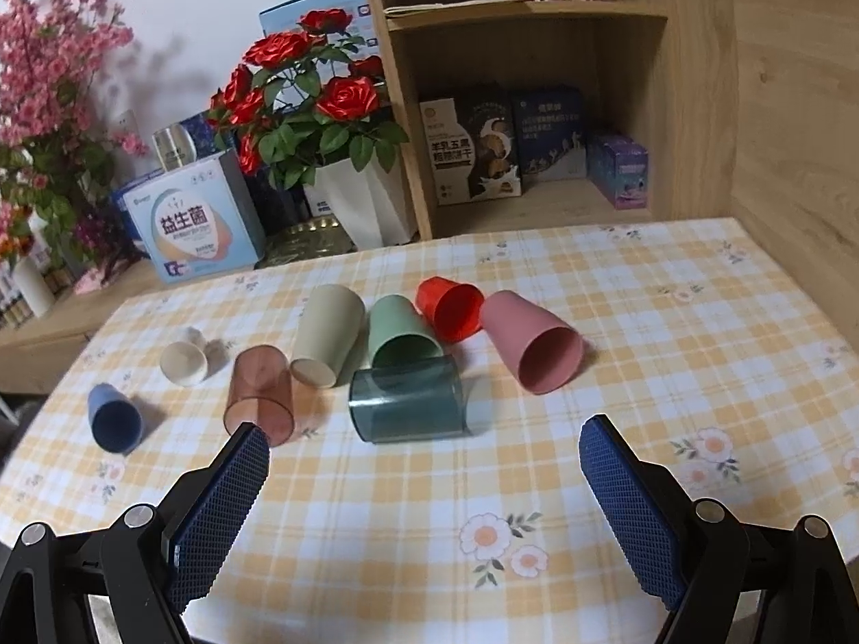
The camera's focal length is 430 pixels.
The object referred to as the matt pink cup @ <509, 323> is roughly 12 centimeters long.
A gripper closing on the matt pink cup @ <509, 323> needs an opening of about 6 centimeters.
The distance between the lens and the green cup @ <402, 338> is 42 centimeters.
